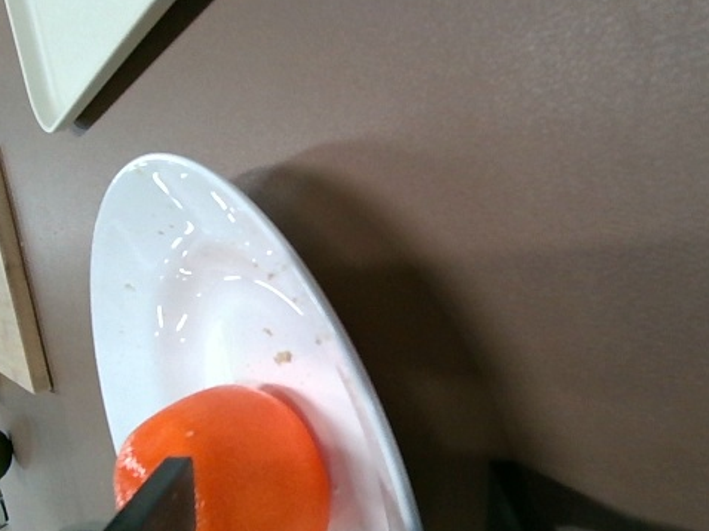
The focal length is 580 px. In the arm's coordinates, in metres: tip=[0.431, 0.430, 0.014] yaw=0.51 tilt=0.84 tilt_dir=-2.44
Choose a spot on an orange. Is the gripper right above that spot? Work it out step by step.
Orange: pixel (246, 499)
Going straight down, the gripper lands at: (398, 451)
Error right in the image ≈ -0.023 m
Error up in the image ≈ -0.009 m
Image right, in the arm's axes = (cos(yaw), sin(yaw)) = (cos(0.51), sin(0.51)) = (0.873, 0.488)
Image up, in the arm's axes = (-sin(yaw), cos(yaw)) = (-0.488, 0.873)
Move = error right × image right + error up × image up = -0.023 × (0.873, 0.488) + (-0.009) × (-0.488, 0.873) = (-0.016, -0.019) m
Goal = tip + move = (0.431, 0.430) + (-0.016, -0.019) = (0.415, 0.411) m
Distance to move = √((-0.016)² + (-0.019)²) = 0.025 m
Lined up (within 0.02 m)? 0.025 ≥ 0.02, so no
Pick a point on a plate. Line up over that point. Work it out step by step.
Plate: pixel (202, 298)
Going straight down, the gripper lands at: (398, 451)
Error right in the image ≈ -0.103 m
Error up in the image ≈ 0.029 m
Image right, in the arm's axes = (cos(yaw), sin(yaw)) = (cos(0.51), sin(0.51)) = (0.873, 0.488)
Image up, in the arm's axes = (-sin(yaw), cos(yaw)) = (-0.488, 0.873)
Move = error right × image right + error up × image up = -0.103 × (0.873, 0.488) + 0.029 × (-0.488, 0.873) = (-0.104, -0.025) m
Goal = tip + move = (0.431, 0.430) + (-0.104, -0.025) = (0.327, 0.405) m
Distance to move = √((-0.104)² + (-0.025)²) = 0.107 m
Lined up already (within 0.02 m)? 0.107 ≥ 0.02, so no
